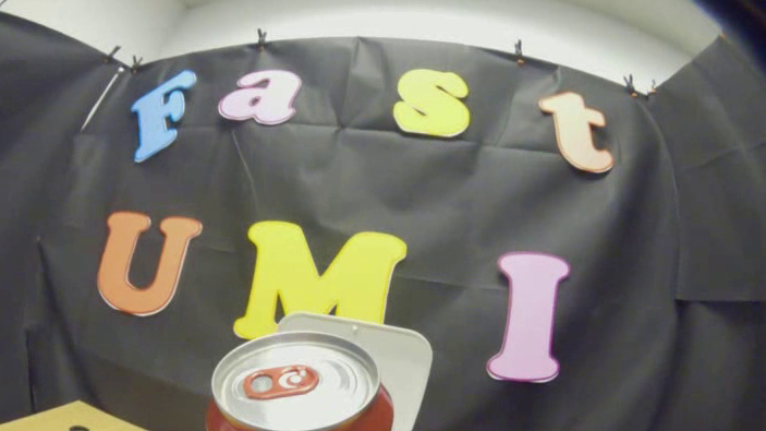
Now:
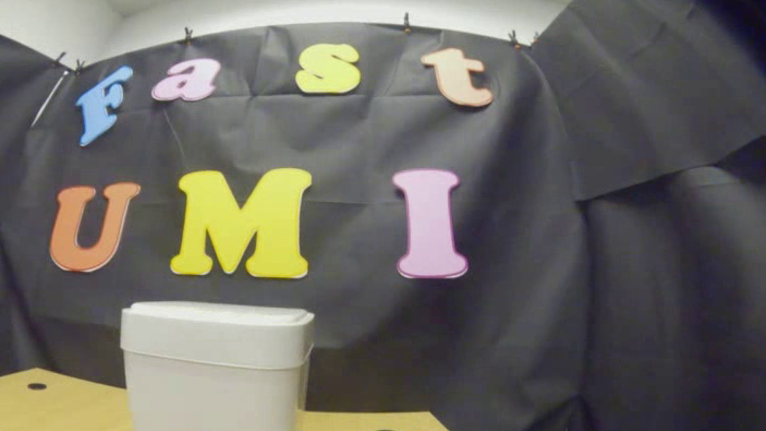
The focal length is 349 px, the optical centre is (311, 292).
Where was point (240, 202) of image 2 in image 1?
[320, 268]
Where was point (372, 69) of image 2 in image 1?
[482, 109]
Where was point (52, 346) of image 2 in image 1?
[97, 383]
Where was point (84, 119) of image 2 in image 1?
[140, 129]
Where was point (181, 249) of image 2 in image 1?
[247, 311]
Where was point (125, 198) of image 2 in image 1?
[185, 236]
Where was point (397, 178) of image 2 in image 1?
[503, 261]
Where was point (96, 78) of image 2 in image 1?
[154, 80]
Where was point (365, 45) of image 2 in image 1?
[474, 76]
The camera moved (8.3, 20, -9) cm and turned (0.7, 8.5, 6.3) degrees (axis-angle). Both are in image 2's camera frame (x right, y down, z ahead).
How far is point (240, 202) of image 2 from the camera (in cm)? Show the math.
Same point in image 1: (320, 268)
Lens distortion: too large to triangulate
Estimated depth ≈ 83.3 cm
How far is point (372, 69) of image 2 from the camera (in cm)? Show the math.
Same point in image 1: (482, 109)
Lens distortion: too large to triangulate
Estimated depth ≈ 83.5 cm
